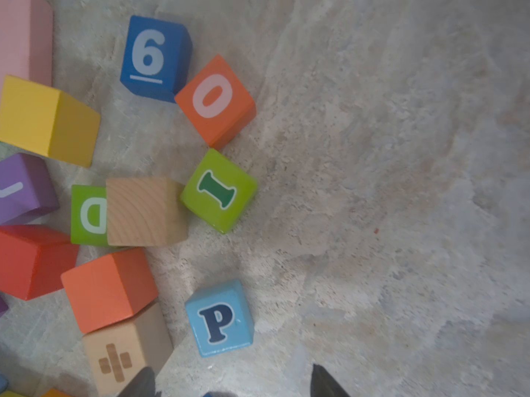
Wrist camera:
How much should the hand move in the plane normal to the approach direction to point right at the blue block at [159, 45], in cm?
left: 3.7 cm, up: 10.9 cm

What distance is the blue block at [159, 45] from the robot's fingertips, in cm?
14.1 cm

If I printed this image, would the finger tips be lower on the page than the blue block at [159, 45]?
yes

